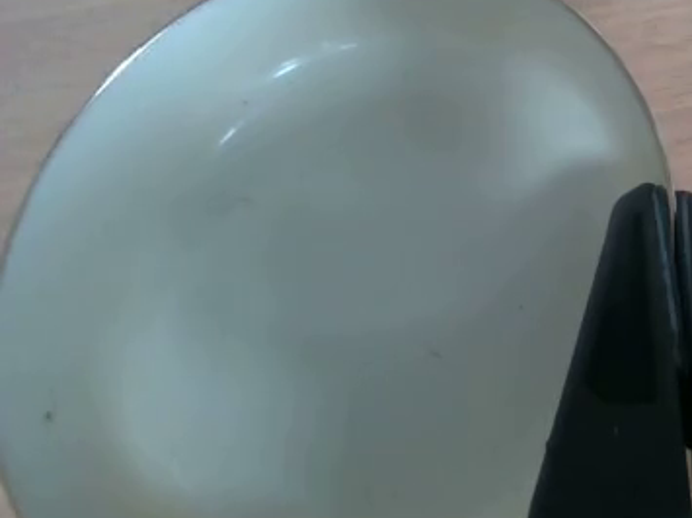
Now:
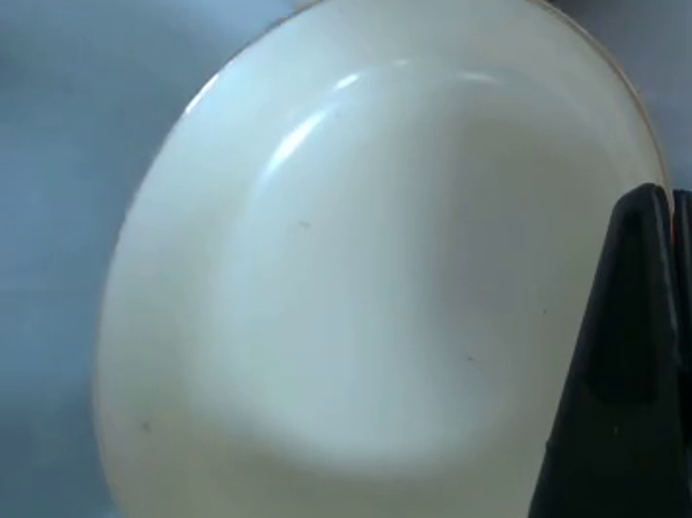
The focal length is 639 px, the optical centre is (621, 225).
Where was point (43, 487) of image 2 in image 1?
out of view
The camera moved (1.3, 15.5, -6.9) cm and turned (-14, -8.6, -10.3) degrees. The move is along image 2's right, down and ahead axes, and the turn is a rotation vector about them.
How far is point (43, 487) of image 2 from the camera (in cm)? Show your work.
Same point in image 1: out of view, so can't triangulate
Estimated depth ~ 59.0 cm
